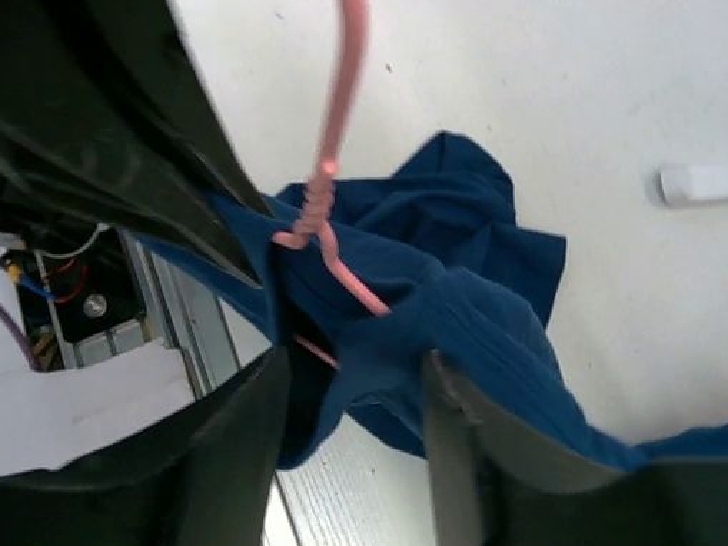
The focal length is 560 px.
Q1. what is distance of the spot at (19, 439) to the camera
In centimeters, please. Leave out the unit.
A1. 45.2

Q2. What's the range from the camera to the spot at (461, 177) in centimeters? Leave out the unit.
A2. 44.7

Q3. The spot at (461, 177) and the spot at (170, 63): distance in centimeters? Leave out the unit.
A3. 33.2

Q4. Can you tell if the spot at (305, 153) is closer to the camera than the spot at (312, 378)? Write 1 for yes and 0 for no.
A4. 0

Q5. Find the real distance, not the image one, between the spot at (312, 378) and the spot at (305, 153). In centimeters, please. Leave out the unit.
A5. 32.5

